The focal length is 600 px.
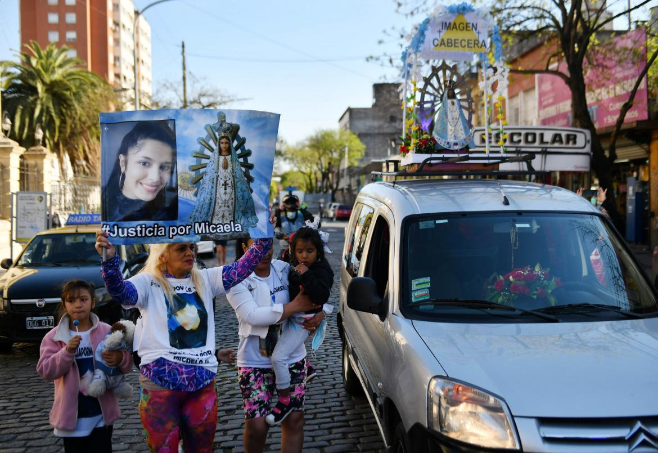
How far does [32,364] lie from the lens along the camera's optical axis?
24.0 ft

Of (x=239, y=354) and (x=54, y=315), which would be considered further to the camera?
(x=54, y=315)

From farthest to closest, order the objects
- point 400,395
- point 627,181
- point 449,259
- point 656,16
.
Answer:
point 627,181
point 656,16
point 449,259
point 400,395

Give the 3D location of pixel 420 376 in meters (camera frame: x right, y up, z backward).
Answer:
(0.45, -0.73, -2.88)

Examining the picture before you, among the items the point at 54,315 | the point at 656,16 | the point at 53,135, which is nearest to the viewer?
the point at 54,315

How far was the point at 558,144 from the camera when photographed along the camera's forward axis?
8.08 m

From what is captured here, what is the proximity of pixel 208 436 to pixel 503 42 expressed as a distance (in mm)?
15493

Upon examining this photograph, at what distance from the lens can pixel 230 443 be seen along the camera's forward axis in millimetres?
4758

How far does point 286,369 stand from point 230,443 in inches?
54.2

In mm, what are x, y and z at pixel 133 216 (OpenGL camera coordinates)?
(-1110, 57, -3379)

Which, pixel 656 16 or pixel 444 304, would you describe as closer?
pixel 444 304

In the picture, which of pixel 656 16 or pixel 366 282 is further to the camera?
pixel 656 16

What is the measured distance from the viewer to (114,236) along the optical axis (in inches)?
130

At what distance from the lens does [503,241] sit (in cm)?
387

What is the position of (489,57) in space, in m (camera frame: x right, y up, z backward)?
(2.39, 2.52, -8.88)

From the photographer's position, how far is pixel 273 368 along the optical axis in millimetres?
3809

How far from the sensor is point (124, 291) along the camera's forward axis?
10.4 ft

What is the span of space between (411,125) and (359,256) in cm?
359

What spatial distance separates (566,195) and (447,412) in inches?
87.4

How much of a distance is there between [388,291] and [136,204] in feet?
5.29

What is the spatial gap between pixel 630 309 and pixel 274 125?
94.3 inches

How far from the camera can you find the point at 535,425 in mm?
2512

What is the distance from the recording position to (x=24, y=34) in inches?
2426
